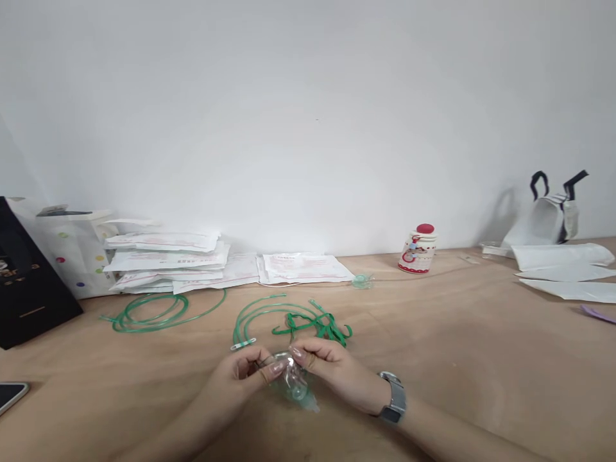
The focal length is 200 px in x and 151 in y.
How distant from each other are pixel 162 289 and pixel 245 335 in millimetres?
273

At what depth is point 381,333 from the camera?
398 mm

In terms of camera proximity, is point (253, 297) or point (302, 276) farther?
point (302, 276)

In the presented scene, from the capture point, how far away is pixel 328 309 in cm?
45.2

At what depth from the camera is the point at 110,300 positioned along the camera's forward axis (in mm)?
409

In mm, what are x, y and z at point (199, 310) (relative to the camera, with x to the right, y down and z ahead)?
(-239, 233, 413)

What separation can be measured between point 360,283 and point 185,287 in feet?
1.425

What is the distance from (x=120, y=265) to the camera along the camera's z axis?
381 mm

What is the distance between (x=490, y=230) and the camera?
85.4 centimetres

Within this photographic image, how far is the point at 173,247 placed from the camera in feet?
1.389

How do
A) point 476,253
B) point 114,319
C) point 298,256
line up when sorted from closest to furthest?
point 114,319 < point 298,256 < point 476,253

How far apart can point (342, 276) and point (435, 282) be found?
0.247 m

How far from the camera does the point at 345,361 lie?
0.226m

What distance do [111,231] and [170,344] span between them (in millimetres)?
371

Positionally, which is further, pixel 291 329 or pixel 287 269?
pixel 287 269

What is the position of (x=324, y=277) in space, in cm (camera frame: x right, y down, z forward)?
(4.3, 16.9, 56.5)

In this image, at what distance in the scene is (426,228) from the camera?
1.977 ft

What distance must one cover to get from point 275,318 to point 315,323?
0.083m

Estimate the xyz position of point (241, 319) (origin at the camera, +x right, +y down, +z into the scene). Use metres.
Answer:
(-0.133, 0.234, 0.386)

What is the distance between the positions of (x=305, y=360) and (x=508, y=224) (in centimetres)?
98.9

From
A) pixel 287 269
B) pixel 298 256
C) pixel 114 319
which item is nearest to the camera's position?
pixel 114 319

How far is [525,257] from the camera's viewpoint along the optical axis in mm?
685
